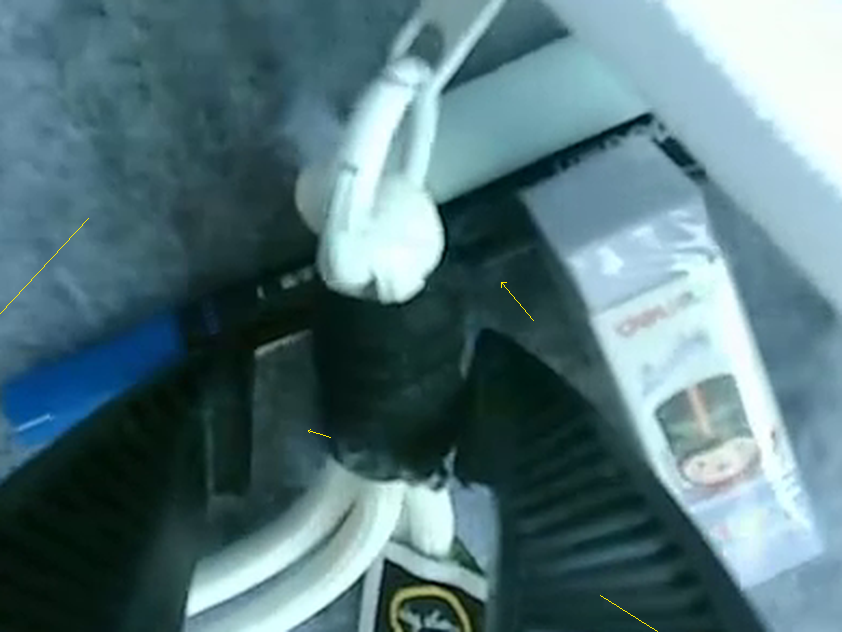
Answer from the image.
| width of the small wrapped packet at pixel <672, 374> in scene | 16 mm |
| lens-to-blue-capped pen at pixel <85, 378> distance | 124 mm |
